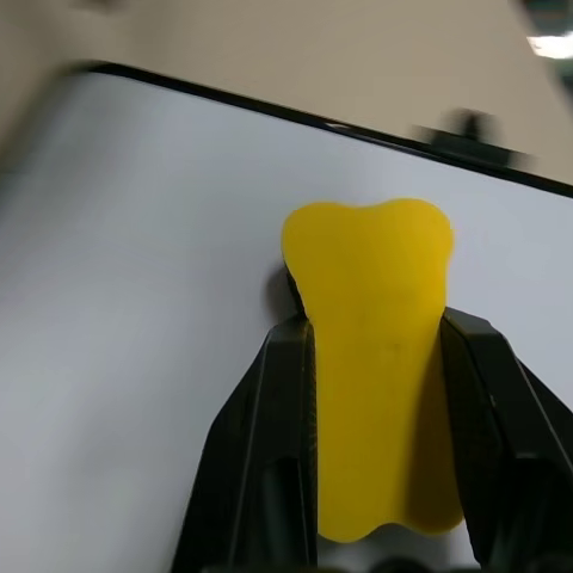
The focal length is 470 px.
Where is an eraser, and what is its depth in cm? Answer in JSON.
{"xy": [371, 346], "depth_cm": 9.4}
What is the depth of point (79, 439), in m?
0.092
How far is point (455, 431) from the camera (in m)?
0.085
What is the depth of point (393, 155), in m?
0.130
